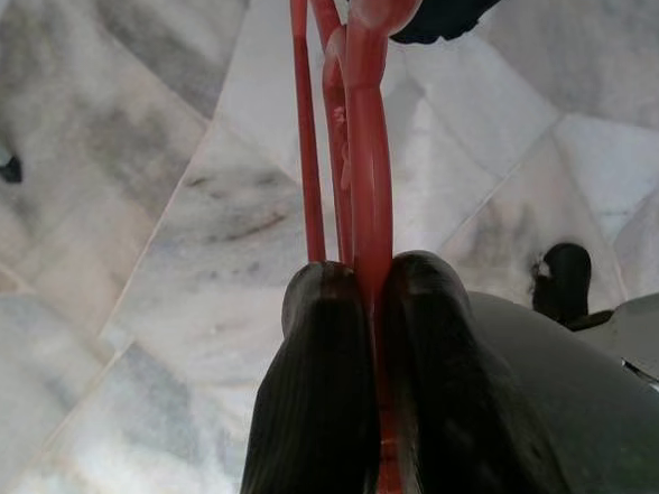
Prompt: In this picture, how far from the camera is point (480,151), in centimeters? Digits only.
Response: 61.4

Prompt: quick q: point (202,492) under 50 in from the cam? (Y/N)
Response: Y

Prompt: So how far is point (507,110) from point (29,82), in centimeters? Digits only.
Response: 65.1

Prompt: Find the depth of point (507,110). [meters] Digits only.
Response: 0.610

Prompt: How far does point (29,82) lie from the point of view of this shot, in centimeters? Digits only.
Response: 62.5

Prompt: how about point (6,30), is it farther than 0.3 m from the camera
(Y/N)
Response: Y

